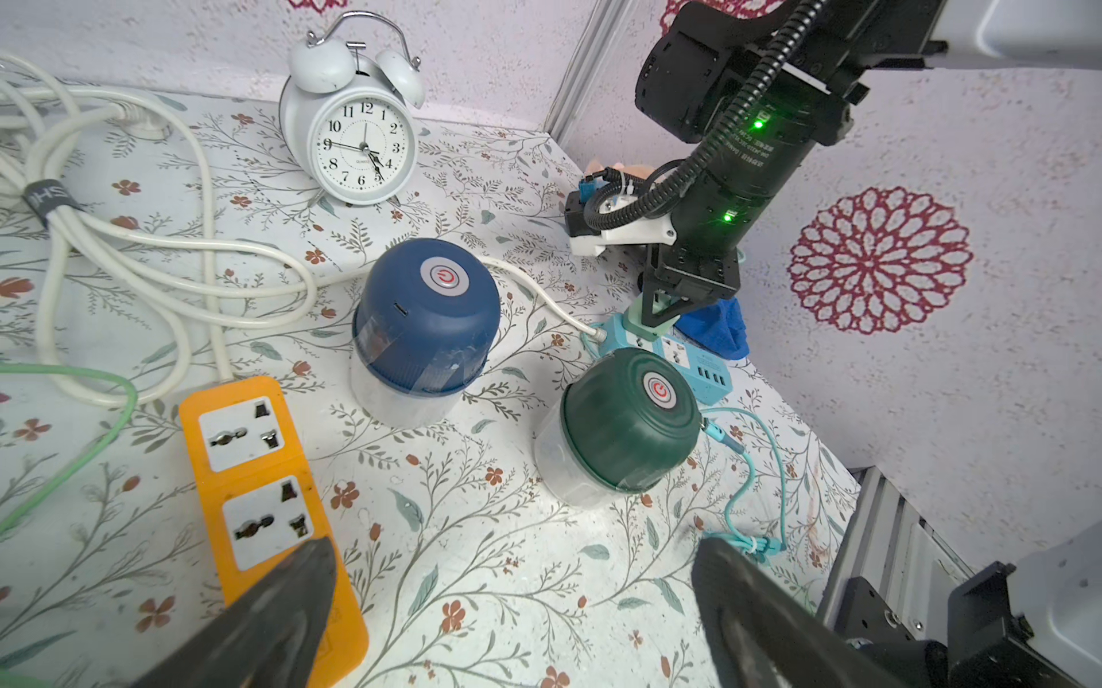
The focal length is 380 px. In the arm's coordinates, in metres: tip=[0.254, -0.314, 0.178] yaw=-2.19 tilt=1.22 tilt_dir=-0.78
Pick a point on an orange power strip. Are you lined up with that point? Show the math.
Orange power strip: at (262, 477)
Spot straight below the gripper: (400, 638)
Gap right in the picture ~ -0.090 m
Gap up in the picture ~ 0.060 m
Picture right, in the arm's axes = (cos(yaw), sin(yaw)) = (cos(-2.19), sin(-2.19)) = (-0.580, -0.814)
Picture up, in the arm's axes = (-sin(yaw), cos(yaw)) = (0.814, -0.580)
Move = gap right * picture right + gap up * picture up = -0.090 * (-0.580, -0.814) + 0.060 * (0.814, -0.580) = (0.101, 0.038) m
New position = tip + move = (0.254, -0.314) + (0.101, 0.038) = (0.355, -0.276) m
Distance to move = sqrt(0.101**2 + 0.038**2) = 0.108 m
Lined up (within 0.02 m)? 0.108 >= 0.02, so no
